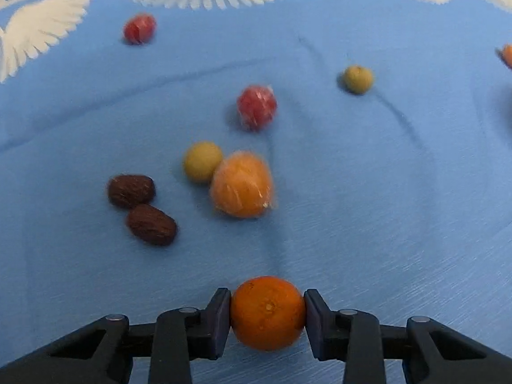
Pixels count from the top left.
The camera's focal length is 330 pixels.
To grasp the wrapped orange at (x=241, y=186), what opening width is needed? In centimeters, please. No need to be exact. around 3 cm
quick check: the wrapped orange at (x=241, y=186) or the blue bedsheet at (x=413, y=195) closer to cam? the wrapped orange
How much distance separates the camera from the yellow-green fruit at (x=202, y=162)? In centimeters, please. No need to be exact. around 19 cm
